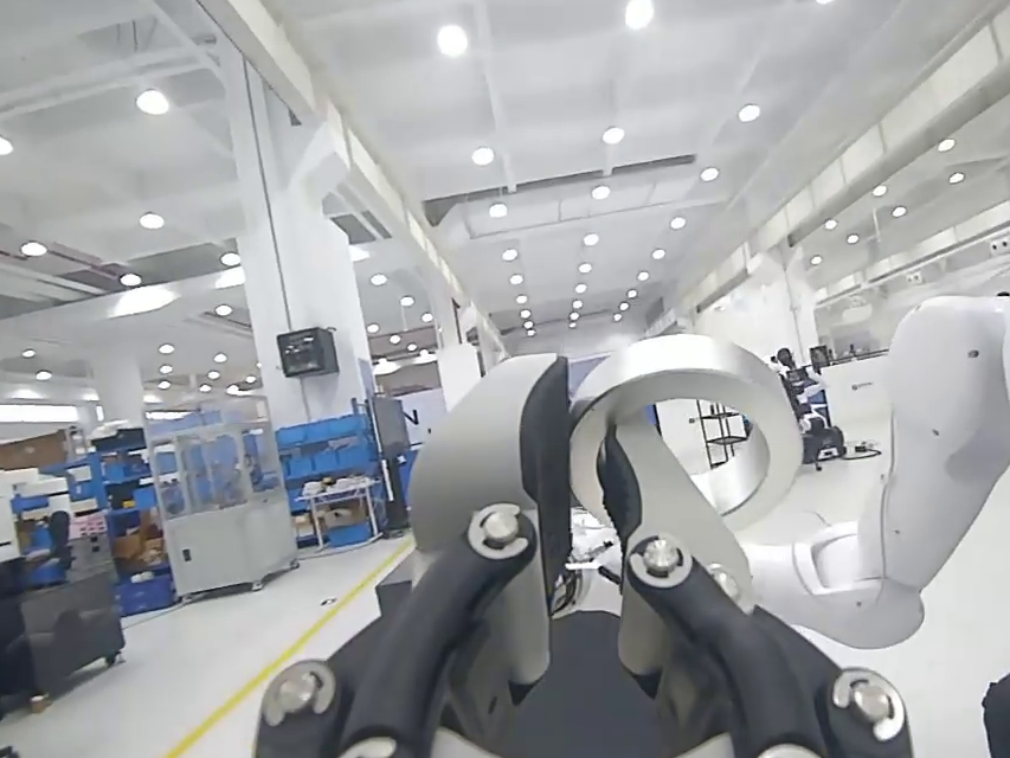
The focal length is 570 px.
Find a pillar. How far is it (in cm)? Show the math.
Location: (298, 259)
Opposite edges: (238, 242), (340, 229)
Apparent size = √((340 - 238)² + (242 - 229)²) = 103 px
Real size ≈ 106.2 cm
Depth = focal length × real size / apparent size = 570 × 106.2 / 103 = 587.7 cm
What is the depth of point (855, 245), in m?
8.234
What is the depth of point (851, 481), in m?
5.555
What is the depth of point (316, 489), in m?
6.911
